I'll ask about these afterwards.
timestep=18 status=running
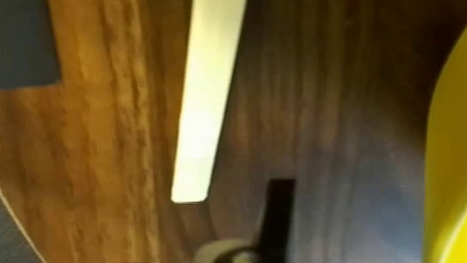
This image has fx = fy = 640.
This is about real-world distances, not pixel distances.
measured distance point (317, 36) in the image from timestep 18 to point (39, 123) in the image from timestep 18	0.08 metres.
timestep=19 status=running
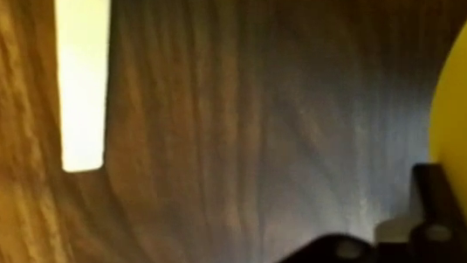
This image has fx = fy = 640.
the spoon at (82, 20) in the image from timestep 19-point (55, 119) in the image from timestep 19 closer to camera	The spoon at (82, 20) in the image from timestep 19.
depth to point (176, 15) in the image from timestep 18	0.16 metres.
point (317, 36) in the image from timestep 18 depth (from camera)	0.17 metres.
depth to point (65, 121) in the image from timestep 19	0.18 metres.
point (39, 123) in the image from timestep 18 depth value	0.17 metres.
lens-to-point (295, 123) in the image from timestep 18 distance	0.19 metres.
